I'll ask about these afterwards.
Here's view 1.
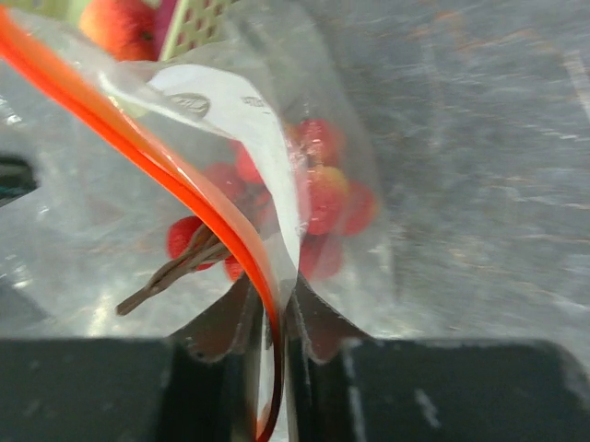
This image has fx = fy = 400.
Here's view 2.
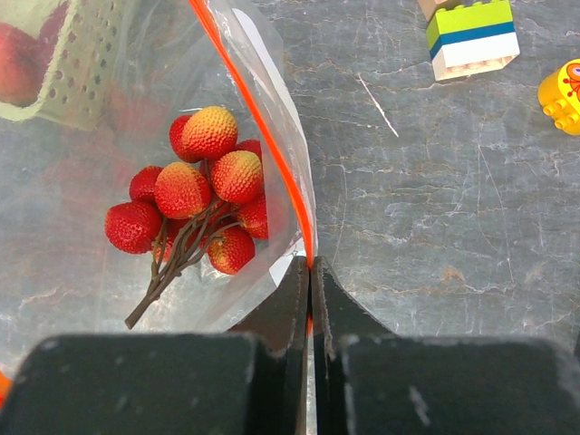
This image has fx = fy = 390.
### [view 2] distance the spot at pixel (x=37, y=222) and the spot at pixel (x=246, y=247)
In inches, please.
Straight line: 8.5 in.

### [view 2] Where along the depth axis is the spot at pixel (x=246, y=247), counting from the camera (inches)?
11.7 in from the camera.

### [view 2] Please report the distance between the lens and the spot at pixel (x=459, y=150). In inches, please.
That's 13.7 in.

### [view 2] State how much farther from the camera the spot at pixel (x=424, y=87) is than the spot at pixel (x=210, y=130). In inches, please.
Something like 3.0 in.

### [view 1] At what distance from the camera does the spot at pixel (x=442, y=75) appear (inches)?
Estimated at 10.6 in.

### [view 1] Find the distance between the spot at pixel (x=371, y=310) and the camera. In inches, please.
The depth is 11.9 in.

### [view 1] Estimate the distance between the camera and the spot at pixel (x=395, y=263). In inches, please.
Approximately 11.6 in.

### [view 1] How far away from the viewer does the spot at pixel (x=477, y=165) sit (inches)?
Roughly 10.6 in.

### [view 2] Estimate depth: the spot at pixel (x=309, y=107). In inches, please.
The depth is 14.2 in.

